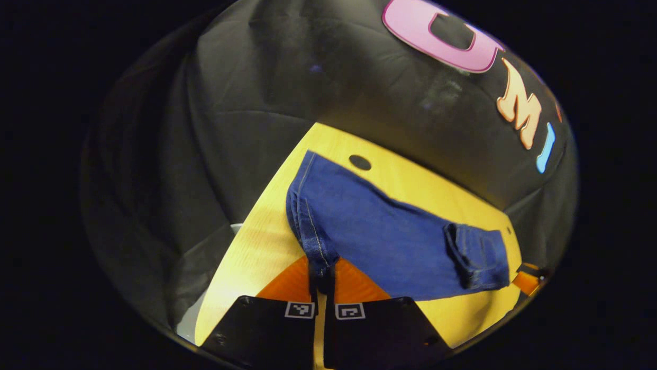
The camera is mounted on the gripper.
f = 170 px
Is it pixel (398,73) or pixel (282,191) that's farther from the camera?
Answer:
pixel (398,73)
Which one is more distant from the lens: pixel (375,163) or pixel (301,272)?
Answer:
pixel (375,163)
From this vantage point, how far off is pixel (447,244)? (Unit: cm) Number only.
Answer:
21.3
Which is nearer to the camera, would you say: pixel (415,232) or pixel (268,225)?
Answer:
pixel (268,225)
